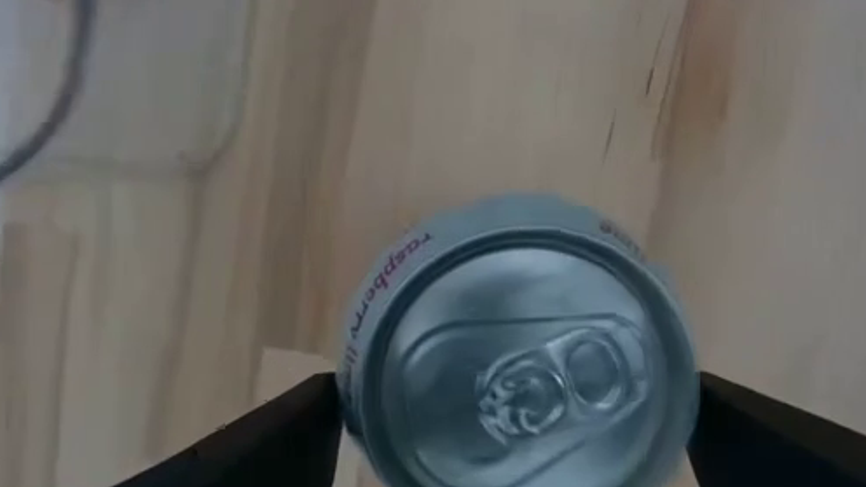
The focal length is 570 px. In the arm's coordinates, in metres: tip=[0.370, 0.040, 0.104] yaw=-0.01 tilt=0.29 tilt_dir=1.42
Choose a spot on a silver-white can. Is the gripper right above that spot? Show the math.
Silver-white can: at (515, 376)
Going straight down, the gripper lands at: (505, 400)
Error right in the image ≈ -0.001 m
Error up in the image ≈ 0.009 m
Image right, in the arm's axes = (cos(yaw), sin(yaw)) = (cos(-0.01), sin(-0.01)) = (1.000, -0.010)
Image up, in the arm's axes = (-sin(yaw), cos(yaw)) = (0.010, 1.000)
Move = error right · image right + error up · image up = -0.001 · (1.000, -0.010) + 0.009 · (0.010, 1.000) = (-0.001, 0.009) m
Goal = tip + move = (0.370, 0.040) + (-0.001, 0.009) = (0.369, 0.049) m
Length of the move = √((-0.001)² + 0.009²) = 0.009 m
Lined up (within 0.02 m)? 0.009 < 0.02, so yes
